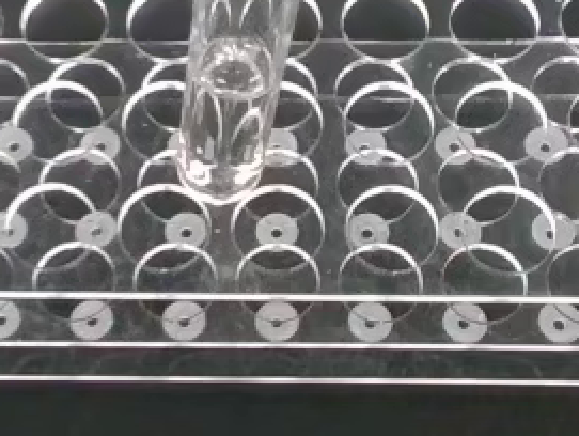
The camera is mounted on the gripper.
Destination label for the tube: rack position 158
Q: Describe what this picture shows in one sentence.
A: A clear tube with some clear liquid in it stands out against a transparent plastic rack with rows of round holes, on a dark background.
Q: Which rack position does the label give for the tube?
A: The label gives rack position 158.
Q: How far from the camera would you say the surface at <338, 63> is?
A: Roughly 29.7 centimetres.
Q: depth from camera for the rack at <308, 338>
A: Roughly 32.0 centimetres.
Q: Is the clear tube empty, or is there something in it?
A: The tube has some clear liquid in it.
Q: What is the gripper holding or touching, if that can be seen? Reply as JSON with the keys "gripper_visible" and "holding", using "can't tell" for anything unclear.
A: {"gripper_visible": false, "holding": "can't tell"}
Q: What is the distance between the camera and the surface at <539, 18>?
A: Roughly 29.3 centimetres.
